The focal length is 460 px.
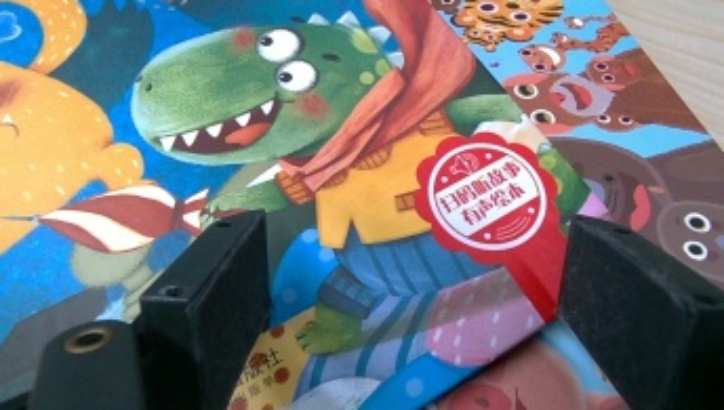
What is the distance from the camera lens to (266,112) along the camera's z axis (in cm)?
12.1

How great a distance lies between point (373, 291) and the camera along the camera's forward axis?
94 mm

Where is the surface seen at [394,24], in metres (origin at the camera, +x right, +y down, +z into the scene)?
(0.010, -0.056, 0.142)

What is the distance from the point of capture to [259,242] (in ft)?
0.279

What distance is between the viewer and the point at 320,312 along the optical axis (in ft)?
0.305

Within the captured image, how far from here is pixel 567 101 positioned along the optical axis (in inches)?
6.10

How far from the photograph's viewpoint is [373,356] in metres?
0.089

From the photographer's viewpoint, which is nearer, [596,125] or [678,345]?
[678,345]

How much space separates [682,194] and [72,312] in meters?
0.156

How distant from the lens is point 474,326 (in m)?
0.091

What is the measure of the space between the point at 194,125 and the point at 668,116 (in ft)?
0.477

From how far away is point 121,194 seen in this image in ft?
0.352

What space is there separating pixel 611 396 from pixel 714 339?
47mm

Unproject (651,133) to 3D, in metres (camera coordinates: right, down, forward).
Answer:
(0.091, -0.023, 0.142)

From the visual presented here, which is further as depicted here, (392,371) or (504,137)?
(504,137)

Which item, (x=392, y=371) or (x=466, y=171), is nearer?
(x=392, y=371)

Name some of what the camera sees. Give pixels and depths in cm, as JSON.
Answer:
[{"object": "round red sticker", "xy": [489, 198], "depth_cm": 10.3}, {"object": "green dinosaur", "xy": [272, 91], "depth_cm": 12.5}]

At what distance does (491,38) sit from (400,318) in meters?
0.133
